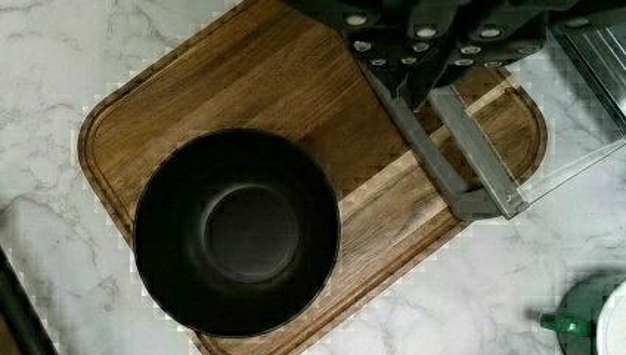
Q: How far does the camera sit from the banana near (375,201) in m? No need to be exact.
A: Banana not visible
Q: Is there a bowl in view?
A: Yes
